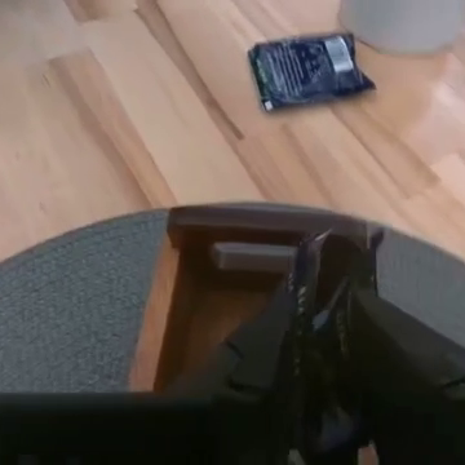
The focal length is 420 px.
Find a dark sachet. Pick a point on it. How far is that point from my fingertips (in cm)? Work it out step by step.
Where the fingertips would meet: pixel (327, 307), depth: about 10.9 cm
Dark sachet: pixel (305, 69), depth: about 27.3 cm
Forward = object depth - fingertip depth = 27.3 - 10.9 = 16.4 cm
Right of the fingertips: about 0.1 cm
Down from the fingertips: about -12.7 cm
Total distance = sqrt(forward^2 + right^2 + down^2) = sqrt(16.4^2 + 0.1^2 + (-12.7)^2) = 20.7 cm
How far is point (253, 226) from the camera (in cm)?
14.2
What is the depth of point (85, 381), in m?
0.175
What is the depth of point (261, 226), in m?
0.142
